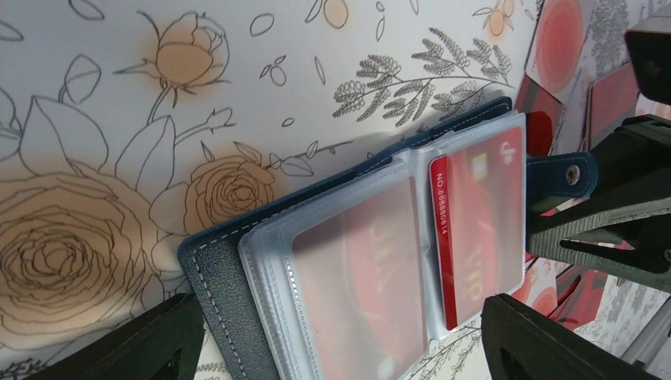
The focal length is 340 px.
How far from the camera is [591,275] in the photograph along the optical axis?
304 mm

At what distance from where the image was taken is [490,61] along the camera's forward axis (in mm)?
156

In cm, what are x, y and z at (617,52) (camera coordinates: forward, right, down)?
(23.9, 19.8, -9.6)

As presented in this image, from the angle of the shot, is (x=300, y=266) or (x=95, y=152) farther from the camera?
(x=300, y=266)

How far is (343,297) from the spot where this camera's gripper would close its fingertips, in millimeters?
21

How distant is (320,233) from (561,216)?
0.134 metres

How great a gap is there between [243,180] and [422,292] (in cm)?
8.9

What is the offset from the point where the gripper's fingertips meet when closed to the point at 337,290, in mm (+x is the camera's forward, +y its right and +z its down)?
(18, -2, -1)

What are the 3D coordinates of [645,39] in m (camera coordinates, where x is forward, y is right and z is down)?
(0.159, 0.144, -0.070)

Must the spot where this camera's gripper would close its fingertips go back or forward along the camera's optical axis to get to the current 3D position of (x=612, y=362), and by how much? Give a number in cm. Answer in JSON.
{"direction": "back", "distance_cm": 3.9}

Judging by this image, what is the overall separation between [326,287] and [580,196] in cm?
13.8

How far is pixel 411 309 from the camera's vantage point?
139 millimetres

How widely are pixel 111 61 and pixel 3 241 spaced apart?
0.044m

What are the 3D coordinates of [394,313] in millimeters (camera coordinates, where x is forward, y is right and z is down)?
(133, 22, 48)

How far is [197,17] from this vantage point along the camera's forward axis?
0.084 m

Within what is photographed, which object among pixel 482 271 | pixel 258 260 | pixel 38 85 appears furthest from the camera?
pixel 482 271

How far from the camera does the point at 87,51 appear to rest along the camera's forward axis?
73 millimetres

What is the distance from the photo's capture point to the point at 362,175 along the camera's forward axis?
119 mm

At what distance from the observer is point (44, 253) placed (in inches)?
2.98

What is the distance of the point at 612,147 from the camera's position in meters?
0.184

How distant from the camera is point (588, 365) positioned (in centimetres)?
5.5

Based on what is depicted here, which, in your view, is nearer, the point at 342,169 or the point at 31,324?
the point at 31,324

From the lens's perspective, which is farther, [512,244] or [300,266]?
[512,244]

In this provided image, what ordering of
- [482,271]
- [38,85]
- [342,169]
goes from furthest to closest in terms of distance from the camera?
[482,271] > [342,169] > [38,85]

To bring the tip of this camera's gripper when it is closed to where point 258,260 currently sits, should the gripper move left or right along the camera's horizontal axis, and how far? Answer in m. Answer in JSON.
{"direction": "left", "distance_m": 0.023}

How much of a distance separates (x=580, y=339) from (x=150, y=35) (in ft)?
0.363

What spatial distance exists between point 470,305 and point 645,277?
0.298 feet
